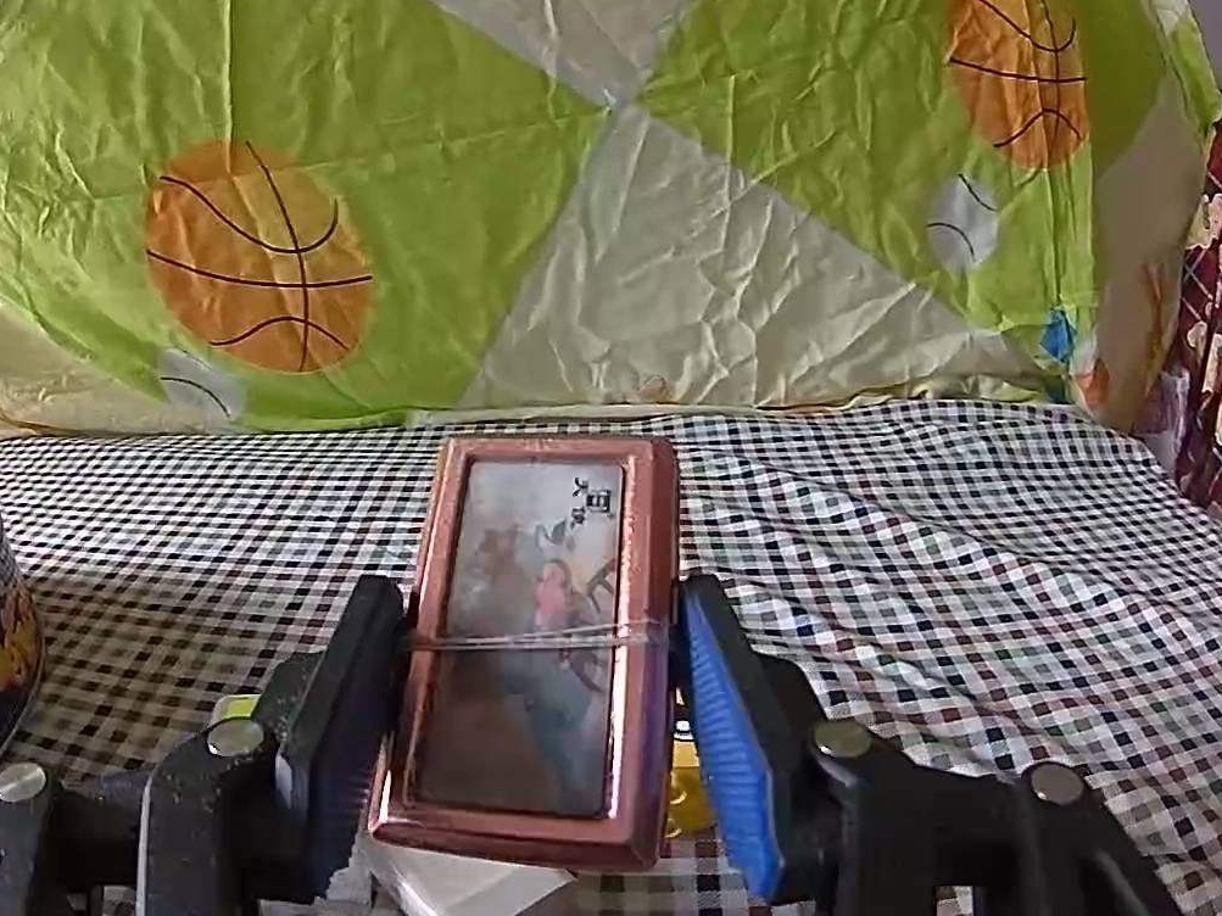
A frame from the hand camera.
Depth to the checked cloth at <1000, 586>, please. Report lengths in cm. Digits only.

29.0

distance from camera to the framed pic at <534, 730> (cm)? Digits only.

10.0

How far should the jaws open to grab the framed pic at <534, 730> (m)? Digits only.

0.039

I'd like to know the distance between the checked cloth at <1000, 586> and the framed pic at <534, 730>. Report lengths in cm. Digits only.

29.1

